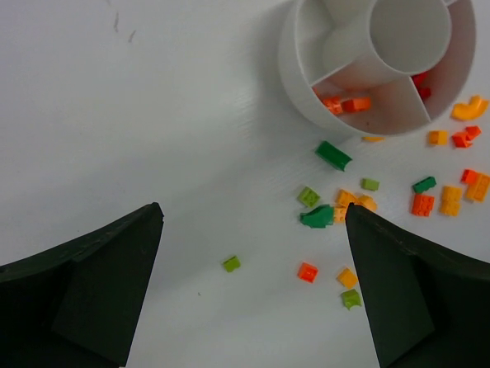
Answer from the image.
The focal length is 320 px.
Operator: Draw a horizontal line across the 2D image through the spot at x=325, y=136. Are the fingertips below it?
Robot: yes
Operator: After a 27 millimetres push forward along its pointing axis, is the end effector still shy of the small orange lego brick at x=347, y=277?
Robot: yes
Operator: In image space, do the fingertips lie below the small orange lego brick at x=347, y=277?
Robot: no
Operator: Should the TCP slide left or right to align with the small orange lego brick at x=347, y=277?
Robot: right
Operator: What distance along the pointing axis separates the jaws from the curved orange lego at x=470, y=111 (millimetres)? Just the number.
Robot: 197
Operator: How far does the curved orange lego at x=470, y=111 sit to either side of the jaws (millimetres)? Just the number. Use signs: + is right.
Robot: +236
